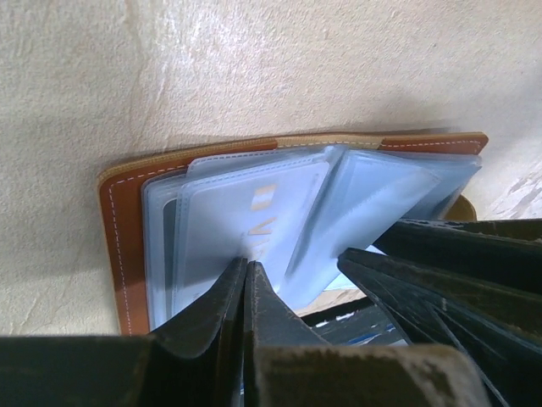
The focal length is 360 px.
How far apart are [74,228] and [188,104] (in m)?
0.053

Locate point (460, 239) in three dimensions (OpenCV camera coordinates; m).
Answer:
(0.073, 0.014, 0.141)

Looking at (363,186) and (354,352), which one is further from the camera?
(363,186)

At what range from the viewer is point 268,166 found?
118 mm

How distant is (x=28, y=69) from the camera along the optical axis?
0.077 m

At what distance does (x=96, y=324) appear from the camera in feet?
0.493

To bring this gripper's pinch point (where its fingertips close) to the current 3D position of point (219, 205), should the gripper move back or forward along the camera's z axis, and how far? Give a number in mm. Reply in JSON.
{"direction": "back", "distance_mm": 30}

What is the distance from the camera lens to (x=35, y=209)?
0.330ft

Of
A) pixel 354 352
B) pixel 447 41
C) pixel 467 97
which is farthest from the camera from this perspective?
pixel 467 97

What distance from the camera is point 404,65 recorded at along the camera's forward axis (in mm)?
128

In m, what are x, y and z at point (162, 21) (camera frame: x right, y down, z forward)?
(-0.025, -0.041, 0.082)

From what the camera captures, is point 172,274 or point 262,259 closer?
point 172,274

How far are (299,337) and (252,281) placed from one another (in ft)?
0.132

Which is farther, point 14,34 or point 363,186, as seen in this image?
point 363,186

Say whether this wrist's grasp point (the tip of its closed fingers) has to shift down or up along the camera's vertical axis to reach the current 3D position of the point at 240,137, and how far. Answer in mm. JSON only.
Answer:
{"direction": "up", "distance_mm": 47}

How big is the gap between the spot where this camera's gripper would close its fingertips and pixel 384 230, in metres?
0.063

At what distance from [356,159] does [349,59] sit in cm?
3.5

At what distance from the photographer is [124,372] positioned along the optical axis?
0.031 metres

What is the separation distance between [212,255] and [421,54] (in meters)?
0.103

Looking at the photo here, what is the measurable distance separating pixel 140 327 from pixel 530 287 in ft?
0.502

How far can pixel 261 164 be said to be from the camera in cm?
11.7

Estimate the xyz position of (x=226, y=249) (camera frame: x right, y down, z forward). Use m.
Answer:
(-0.017, 0.017, 0.136)

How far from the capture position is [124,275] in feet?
0.406

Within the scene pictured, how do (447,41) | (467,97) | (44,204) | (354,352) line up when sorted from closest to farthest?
1. (354,352)
2. (44,204)
3. (447,41)
4. (467,97)

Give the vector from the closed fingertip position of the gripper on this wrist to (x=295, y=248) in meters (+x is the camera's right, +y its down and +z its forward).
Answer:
(0.021, -0.006, 0.010)

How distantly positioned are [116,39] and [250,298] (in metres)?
0.071

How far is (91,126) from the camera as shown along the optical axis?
0.092m
